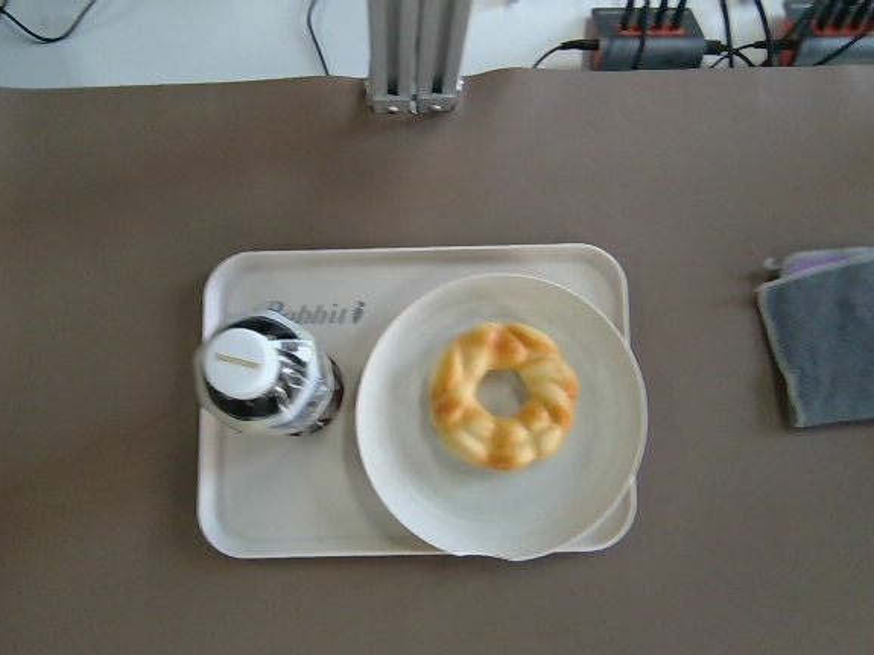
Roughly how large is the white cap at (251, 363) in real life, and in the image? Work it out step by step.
Actual size ≈ 3.8 cm
Edge pixels: (204, 363), (278, 363)
Apparent size = 278 - 204 = 74 px
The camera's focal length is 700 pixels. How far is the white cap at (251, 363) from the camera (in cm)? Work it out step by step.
Distance from the camera = focal length * actual size / apparent size = 700 * 3.8 / 74 = 35.9 cm
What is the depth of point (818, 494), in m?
0.500
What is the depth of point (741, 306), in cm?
51.4
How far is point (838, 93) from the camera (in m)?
0.530
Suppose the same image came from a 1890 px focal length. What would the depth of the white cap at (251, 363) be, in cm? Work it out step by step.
Distance from the camera = focal length * actual size / apparent size = 1890 * 3.8 / 74 = 97.1 cm
